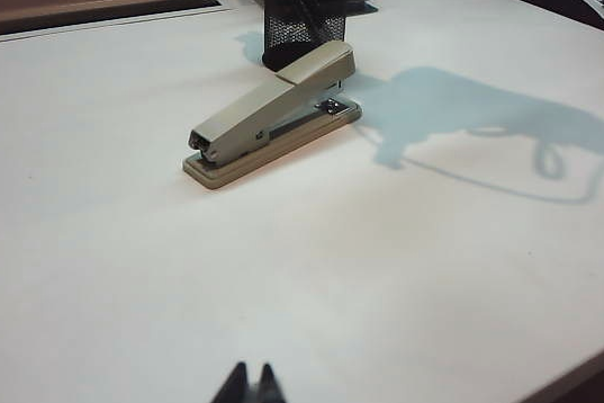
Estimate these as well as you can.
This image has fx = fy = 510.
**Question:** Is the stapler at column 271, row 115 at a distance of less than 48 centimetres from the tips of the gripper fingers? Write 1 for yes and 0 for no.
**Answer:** 1

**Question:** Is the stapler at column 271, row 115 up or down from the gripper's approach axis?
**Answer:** down

